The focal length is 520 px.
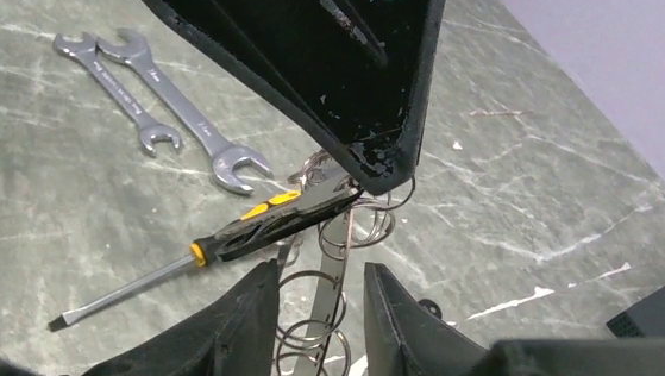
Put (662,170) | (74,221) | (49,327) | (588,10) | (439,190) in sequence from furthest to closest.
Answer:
1. (588,10)
2. (662,170)
3. (439,190)
4. (74,221)
5. (49,327)

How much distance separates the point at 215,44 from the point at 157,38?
0.470 m

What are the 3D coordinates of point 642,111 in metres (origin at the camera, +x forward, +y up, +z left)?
(0.644, 0.097, -0.391)

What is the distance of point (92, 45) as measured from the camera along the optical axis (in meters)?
0.489

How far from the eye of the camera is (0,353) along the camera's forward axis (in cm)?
30.0

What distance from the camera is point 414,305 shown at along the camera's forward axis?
108 millimetres

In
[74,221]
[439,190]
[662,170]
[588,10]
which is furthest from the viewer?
[588,10]

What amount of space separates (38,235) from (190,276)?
0.107 meters

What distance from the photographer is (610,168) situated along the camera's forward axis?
60.6cm

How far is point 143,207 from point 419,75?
328mm

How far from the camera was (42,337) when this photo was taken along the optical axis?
31.3cm

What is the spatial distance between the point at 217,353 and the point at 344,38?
0.212ft

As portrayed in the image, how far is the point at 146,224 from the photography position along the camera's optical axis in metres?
0.385

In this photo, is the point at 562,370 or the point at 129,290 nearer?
the point at 562,370

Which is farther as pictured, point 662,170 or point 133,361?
point 662,170

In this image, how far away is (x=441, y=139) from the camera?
549 mm

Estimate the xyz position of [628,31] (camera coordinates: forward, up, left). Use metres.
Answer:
(0.651, 0.198, -0.375)

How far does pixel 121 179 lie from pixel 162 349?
34.9 cm

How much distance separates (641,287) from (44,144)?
0.546 metres

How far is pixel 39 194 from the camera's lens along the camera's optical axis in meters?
0.377

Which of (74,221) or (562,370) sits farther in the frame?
(74,221)

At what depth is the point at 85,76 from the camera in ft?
1.528

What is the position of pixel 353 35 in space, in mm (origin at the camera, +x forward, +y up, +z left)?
(104, 30, -4)
